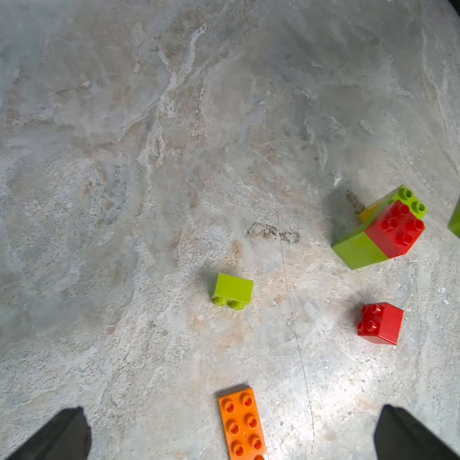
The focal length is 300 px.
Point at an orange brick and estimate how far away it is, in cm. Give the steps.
Pixel: (242, 428)
Edge pixels: (226, 439), (262, 431)
Apparent span = sqrt((262 - 226)**2 + (439 - 431)**2) = 37 px
Actual span ~ 3.1 cm
Distance from the camera = focal length * actual span / apparent span = 300 * 3.1 / 37 = 25.1 cm
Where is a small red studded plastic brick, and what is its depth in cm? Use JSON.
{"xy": [378, 328], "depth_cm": 27.8}
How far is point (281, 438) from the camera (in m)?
0.27
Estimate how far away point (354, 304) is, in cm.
30.9
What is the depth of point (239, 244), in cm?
30.2
